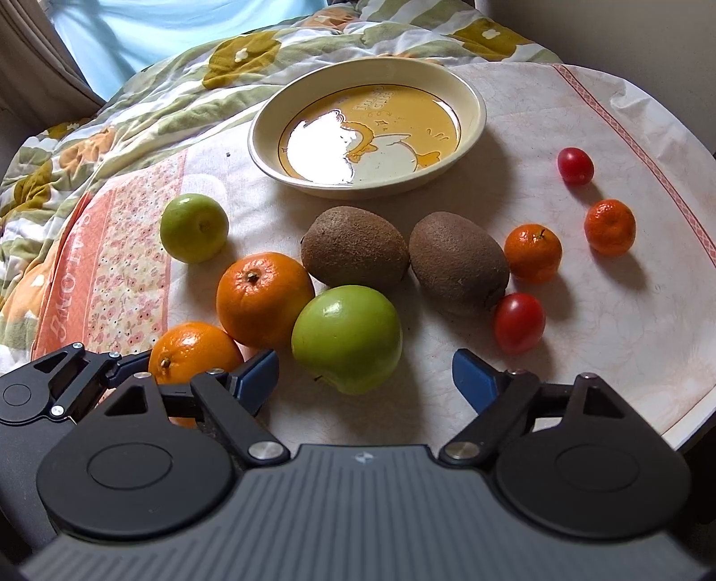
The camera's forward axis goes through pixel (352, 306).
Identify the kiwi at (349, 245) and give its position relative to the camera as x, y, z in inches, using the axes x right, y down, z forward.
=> -0.3, -0.7, 7.3
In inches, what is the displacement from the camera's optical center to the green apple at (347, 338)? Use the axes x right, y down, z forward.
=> -0.3, 1.1, 5.9
